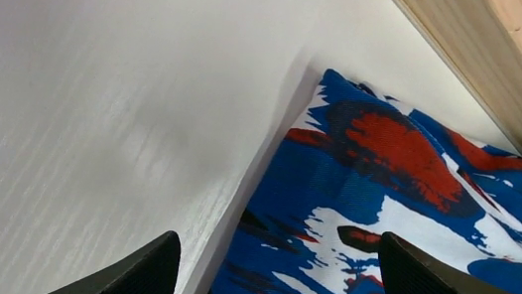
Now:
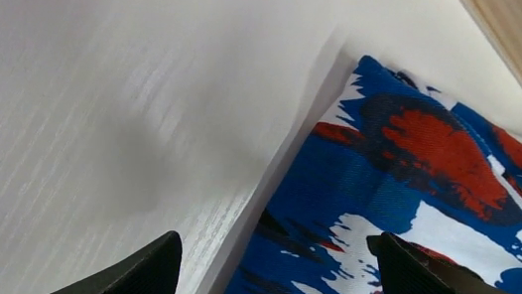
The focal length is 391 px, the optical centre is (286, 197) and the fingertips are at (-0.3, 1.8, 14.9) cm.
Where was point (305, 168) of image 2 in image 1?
[280, 168]
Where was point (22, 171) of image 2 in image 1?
[26, 176]
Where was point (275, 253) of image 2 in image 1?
[256, 247]
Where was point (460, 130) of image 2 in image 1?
[414, 130]
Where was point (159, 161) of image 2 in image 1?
[149, 166]
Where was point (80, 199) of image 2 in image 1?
[78, 201]
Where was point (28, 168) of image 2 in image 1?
[31, 173]
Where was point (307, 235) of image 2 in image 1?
[284, 229]
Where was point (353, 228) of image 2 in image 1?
[325, 220]
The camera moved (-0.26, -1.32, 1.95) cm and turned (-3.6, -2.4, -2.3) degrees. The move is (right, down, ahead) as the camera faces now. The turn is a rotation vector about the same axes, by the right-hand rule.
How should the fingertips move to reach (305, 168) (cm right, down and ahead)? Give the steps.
Same point in image 1: (280, 168)
Lens distortion: small
Corrected for the turn = (280, 168) rotated by (3.6, 2.4, 2.3) degrees = (298, 143)
Shift in y = 143 - 168 = -25 px
Pixels from centre = 143 - 197 = -54 px
Depth = (focal length * move down - pixels from centre * move ahead) / shift = (391 * (-1.32) - (-54) * 1.95) / (-25) = (-516.12 - (-105.3)) / (-25) = -410.82 / (-25) = 16.4 cm
Right of the camera = (x - centre x) * depth / focal length = (305 - 286) * 16.4 / 391 = 0.8 cm
Down from the camera = (y - centre y) * depth / focal length = (168 - 197) * 16.4 / 391 = -1.2 cm
From the fingertips = (right, down, depth) - fingertips = (0.8, -1.2, 16.4) - (-0.3, 1.8, 14.9) = (1.1, -3.0, 1.5) cm
If I closed now, would that point be between the fingertips? no
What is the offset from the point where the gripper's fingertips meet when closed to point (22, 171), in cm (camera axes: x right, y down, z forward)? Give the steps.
Same point in image 1: (26, 176)
Lens distortion: small
Corrected for the turn = (26, 176) rotated by (3.6, 2.4, 2.3) degrees = (49, 142)
Shift in y = 142 - 171 = -29 px
Pixels from centre = 142 - 197 = -55 px
Depth = (focal length * move down - pixels from centre * move ahead) / shift = (391 * (-1.32) - (-55) * 1.95) / (-29) = (-516.12 - (-107.25)) / (-29) = -408.87 / (-29) = 14.1 cm
Right of the camera ≈ -9.7 cm
Down from the camera ≈ -1.0 cm
From the fingertips = (right, down, depth) - fingertips = (-9.7, -1.0, 14.1) - (-0.3, 1.8, 14.9) = (-9.4, -2.8, -0.8) cm
If I closed now, would that point be between the fingertips? no
